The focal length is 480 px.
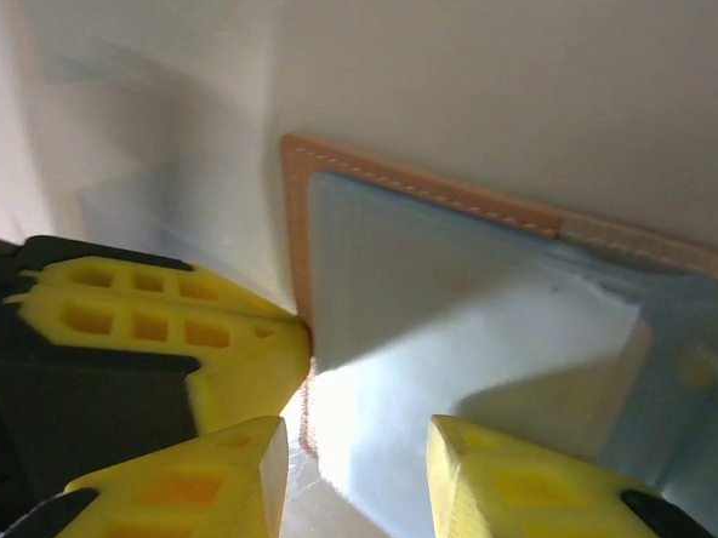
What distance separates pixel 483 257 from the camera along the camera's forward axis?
77 millimetres

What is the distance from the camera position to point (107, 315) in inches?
3.89

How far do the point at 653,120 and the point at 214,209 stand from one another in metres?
0.109

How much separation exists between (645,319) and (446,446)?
36 millimetres

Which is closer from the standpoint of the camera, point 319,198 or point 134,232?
point 319,198

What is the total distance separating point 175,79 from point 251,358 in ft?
0.245

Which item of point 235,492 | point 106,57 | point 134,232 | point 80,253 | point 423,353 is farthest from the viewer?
point 134,232

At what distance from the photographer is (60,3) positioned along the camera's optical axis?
5.67 inches

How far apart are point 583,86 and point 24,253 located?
0.383ft

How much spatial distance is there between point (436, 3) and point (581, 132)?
29 mm

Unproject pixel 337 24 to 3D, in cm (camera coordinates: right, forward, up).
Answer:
(-0.4, 8.3, 4.3)

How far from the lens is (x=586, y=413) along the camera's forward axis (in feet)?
0.244

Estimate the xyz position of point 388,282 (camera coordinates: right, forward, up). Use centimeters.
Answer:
(0.6, 9.3, -0.3)

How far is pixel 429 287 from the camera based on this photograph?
8.7cm

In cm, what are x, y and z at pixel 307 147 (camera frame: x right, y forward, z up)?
(-1.1, 9.9, 2.5)

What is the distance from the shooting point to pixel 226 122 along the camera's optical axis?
114 mm

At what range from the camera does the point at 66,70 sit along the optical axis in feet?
0.529

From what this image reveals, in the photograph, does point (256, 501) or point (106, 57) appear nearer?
point (256, 501)

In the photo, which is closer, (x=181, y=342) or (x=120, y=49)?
(x=181, y=342)

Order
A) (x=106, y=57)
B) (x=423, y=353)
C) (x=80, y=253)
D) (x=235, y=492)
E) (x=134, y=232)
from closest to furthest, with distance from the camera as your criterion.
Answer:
(x=235, y=492) < (x=423, y=353) < (x=80, y=253) < (x=106, y=57) < (x=134, y=232)

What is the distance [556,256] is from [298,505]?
0.522 ft

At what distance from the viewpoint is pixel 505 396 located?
84mm

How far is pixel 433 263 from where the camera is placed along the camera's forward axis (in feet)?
0.276
